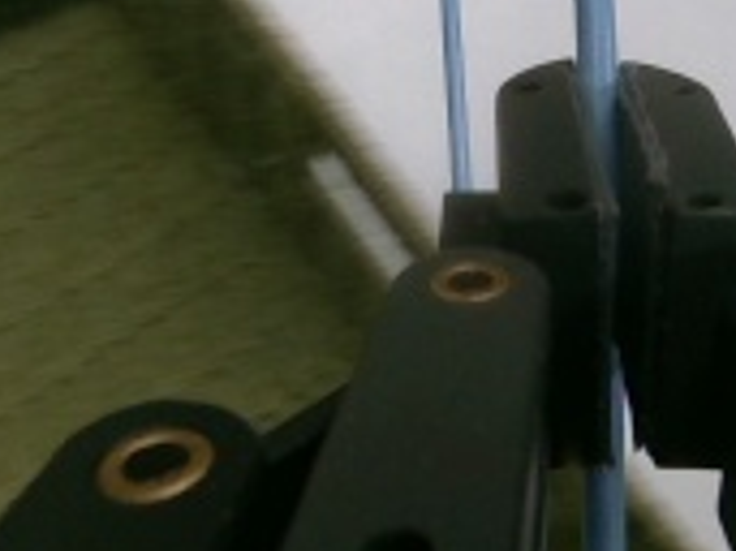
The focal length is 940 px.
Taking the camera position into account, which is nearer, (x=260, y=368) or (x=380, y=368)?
(x=380, y=368)

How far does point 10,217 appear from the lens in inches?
13.20

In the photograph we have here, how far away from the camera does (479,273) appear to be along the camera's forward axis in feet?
0.270

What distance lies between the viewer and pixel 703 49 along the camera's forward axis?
40.7 cm

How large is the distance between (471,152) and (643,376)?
0.284 meters

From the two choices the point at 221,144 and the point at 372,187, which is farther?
the point at 221,144

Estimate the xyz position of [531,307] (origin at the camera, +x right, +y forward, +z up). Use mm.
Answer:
(14, 77, -3)

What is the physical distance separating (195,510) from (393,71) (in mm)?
330

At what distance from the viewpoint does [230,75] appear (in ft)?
0.957

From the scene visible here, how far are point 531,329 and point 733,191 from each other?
28 mm

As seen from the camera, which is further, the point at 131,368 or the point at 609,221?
the point at 131,368

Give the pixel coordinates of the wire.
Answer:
[600,40]

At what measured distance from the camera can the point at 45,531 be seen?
0.064 m

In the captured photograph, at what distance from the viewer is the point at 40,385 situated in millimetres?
316

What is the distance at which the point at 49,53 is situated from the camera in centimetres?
36.0

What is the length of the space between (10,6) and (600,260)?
1.084ft

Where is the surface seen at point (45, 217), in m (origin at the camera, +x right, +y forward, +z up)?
(-0.106, 0.337, 0.020)

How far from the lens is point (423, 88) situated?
0.378 m
